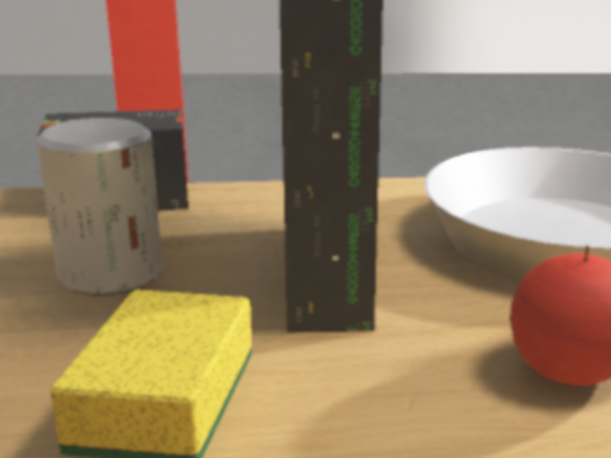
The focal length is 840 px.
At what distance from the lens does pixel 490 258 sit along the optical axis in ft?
2.056

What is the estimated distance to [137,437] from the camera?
42.7 cm

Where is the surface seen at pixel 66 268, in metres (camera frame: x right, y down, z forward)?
(-0.164, 0.028, 0.605)

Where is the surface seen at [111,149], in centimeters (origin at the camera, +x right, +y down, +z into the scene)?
(-12.5, -5.1, 57.0)

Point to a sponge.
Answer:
(155, 378)

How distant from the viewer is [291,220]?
524 mm

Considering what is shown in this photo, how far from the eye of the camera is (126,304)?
50.8 cm

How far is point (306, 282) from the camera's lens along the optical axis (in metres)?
0.540

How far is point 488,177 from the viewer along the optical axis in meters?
0.771

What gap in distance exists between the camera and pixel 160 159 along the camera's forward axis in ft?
2.443

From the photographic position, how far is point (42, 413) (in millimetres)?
477

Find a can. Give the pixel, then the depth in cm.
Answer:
(100,204), 58.0 cm
